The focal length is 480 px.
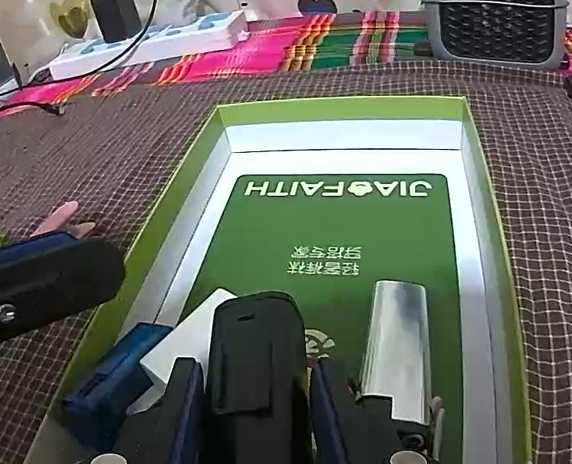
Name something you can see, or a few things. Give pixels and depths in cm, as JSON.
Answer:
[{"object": "silver cylinder", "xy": [396, 349], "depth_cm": 15.1}]

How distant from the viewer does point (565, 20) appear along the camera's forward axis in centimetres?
30.7

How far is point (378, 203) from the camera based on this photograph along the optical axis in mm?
241

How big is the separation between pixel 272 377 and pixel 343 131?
192 mm

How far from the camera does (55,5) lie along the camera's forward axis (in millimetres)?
599

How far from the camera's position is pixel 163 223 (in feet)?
0.717

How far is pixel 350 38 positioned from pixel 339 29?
0.038 m

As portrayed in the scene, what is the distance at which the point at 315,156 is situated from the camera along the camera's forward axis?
0.282 meters

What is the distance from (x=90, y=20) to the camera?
628mm

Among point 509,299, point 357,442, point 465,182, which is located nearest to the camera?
point 357,442

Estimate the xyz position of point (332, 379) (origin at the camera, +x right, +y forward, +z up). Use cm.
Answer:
(1.1, 10.7, -3.4)

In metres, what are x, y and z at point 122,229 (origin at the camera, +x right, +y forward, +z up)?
(-0.095, 0.267, 0.002)

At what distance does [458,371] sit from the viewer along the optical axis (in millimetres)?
162

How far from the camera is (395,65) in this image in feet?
1.238

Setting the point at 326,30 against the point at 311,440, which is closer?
the point at 311,440

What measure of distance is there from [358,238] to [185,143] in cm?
16.8

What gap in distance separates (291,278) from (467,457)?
108 mm

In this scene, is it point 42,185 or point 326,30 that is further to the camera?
point 326,30
